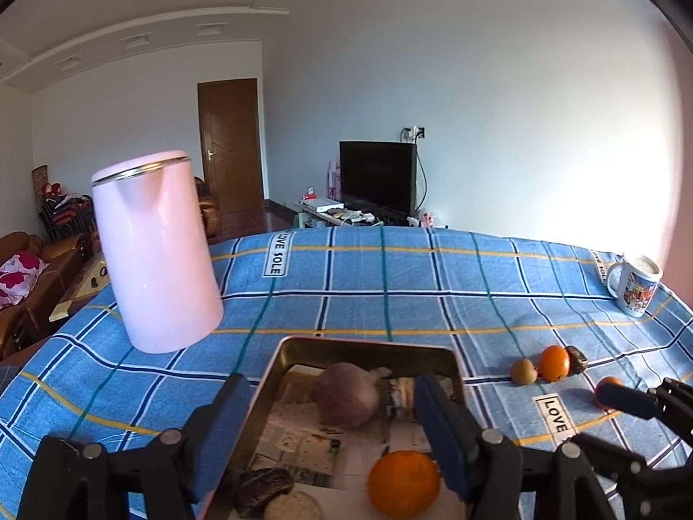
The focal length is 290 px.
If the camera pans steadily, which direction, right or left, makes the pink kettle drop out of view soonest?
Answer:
Right.
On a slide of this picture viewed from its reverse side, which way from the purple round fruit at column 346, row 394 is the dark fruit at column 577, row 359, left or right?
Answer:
Left.
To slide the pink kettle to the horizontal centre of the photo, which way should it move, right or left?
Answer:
Right.
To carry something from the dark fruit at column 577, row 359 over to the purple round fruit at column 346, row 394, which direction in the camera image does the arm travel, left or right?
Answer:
Left.
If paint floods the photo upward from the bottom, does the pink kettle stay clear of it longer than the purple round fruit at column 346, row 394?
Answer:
Yes.
